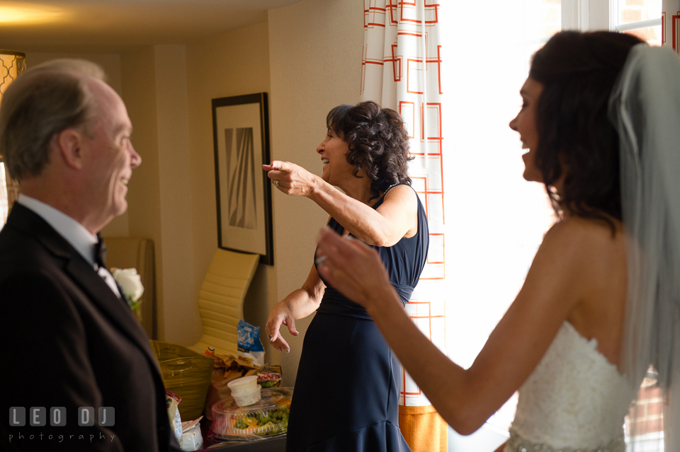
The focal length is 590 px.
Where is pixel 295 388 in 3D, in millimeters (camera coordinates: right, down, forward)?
(-154, 557, 2004)

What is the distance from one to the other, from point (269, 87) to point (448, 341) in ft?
7.48

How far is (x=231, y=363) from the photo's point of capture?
3547 millimetres

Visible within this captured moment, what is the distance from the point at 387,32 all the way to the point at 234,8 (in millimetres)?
1412

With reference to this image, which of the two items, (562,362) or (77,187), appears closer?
(77,187)

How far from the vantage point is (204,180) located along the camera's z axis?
495cm

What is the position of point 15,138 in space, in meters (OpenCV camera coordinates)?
(-0.50, -0.13, 0.90)

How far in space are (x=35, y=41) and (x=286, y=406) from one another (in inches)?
137

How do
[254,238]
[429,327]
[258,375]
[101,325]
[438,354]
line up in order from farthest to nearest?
[254,238]
[258,375]
[429,327]
[438,354]
[101,325]

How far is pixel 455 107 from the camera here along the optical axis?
8.02ft

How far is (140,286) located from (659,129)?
96 cm

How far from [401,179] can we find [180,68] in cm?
362

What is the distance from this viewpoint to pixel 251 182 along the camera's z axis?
4160 mm

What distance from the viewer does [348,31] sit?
2.99 metres

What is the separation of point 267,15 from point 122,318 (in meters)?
3.16

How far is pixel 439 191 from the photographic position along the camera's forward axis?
2.36 metres

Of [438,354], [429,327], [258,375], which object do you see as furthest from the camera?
[258,375]

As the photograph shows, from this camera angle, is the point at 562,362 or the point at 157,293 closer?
the point at 562,362

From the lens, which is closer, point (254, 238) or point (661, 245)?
point (661, 245)

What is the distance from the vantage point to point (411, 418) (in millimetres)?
2344

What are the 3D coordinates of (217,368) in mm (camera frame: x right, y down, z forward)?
(-759, 884, 3617)

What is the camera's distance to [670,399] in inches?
45.9

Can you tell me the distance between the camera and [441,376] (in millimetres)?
1048
